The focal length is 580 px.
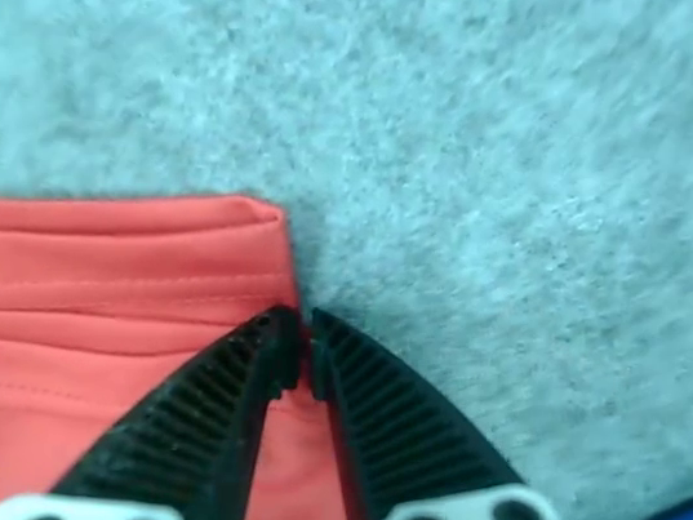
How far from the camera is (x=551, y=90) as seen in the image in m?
0.103

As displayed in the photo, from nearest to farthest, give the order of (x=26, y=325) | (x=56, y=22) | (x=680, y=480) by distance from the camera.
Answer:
(x=56, y=22) → (x=26, y=325) → (x=680, y=480)

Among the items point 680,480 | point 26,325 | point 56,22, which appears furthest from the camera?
point 680,480

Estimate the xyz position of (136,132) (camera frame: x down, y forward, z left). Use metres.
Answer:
(-0.023, 0.106, 0.038)

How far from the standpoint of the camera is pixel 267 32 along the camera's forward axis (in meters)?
0.098

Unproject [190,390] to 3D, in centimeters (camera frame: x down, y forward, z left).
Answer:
(2.2, 10.0, 2.7)

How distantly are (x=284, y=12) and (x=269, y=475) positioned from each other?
98 millimetres

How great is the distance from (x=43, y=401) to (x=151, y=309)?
0.115ft

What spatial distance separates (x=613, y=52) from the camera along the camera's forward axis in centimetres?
10.0

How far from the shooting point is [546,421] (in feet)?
0.448

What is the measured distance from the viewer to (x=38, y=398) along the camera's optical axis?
128 millimetres

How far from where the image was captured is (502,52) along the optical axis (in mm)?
100

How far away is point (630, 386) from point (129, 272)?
110 millimetres

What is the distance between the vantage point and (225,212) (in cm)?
11.1

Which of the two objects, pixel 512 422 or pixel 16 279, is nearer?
pixel 16 279

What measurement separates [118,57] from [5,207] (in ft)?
0.122

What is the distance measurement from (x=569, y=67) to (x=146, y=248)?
0.083 metres

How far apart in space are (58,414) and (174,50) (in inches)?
3.30

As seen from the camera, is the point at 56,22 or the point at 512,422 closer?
the point at 56,22

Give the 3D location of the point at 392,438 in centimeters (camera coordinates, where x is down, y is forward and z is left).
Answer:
(2.8, 9.4, -0.7)

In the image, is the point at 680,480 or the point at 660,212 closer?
the point at 660,212

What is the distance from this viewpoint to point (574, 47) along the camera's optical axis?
10.0 cm

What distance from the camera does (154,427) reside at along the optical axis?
9.3 cm
